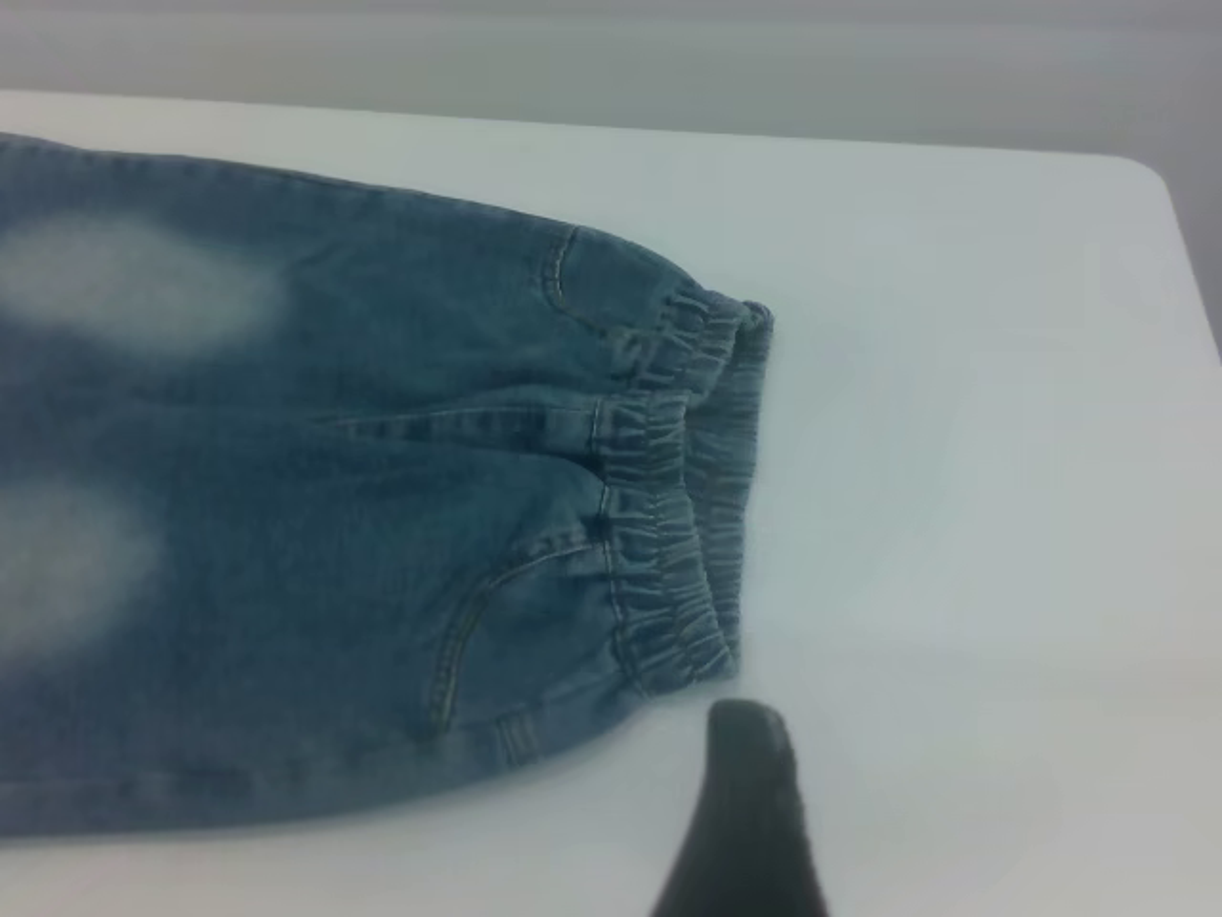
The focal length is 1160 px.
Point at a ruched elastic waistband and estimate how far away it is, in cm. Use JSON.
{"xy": [673, 499], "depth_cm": 51.9}
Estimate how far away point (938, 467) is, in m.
0.551
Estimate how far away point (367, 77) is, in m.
0.784
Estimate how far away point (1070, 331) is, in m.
0.613
